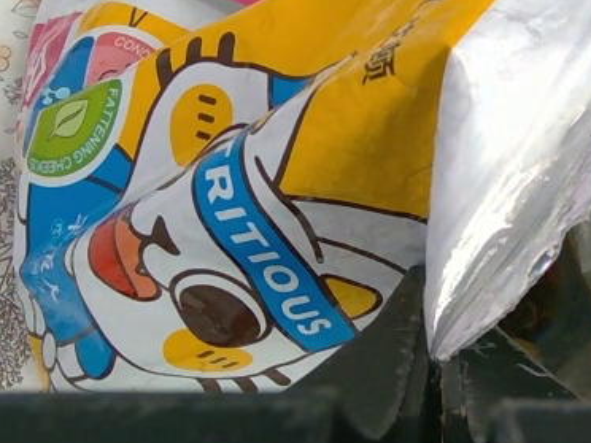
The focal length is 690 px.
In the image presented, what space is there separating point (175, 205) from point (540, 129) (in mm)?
102

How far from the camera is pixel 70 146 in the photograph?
25.7cm

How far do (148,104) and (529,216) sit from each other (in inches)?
5.82

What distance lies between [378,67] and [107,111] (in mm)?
137

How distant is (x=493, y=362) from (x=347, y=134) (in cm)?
6.3

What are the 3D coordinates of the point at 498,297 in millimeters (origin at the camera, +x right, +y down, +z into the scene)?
(31, 12, 103)

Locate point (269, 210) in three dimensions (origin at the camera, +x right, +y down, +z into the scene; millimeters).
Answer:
(-5, -3, 160)

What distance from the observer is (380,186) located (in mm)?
139

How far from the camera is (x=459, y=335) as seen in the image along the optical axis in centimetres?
9.8

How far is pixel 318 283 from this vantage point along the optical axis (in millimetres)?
162

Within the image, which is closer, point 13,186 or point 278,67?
point 278,67

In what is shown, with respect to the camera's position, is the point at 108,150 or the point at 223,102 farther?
the point at 108,150

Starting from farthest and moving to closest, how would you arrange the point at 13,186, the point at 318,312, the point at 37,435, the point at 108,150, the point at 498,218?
1. the point at 13,186
2. the point at 108,150
3. the point at 318,312
4. the point at 498,218
5. the point at 37,435

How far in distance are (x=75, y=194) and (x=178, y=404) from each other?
226 millimetres

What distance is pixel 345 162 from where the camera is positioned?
141mm

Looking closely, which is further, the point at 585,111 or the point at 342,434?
the point at 585,111

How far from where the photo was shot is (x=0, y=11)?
1.207 ft

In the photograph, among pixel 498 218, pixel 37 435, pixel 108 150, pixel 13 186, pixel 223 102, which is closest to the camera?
pixel 37 435

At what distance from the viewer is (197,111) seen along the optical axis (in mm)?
203

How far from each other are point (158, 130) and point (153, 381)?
7.7cm

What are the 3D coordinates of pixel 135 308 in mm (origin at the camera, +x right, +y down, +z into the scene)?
(-45, 25, 215)

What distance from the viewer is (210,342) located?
0.199 metres

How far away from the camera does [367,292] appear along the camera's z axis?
156 millimetres
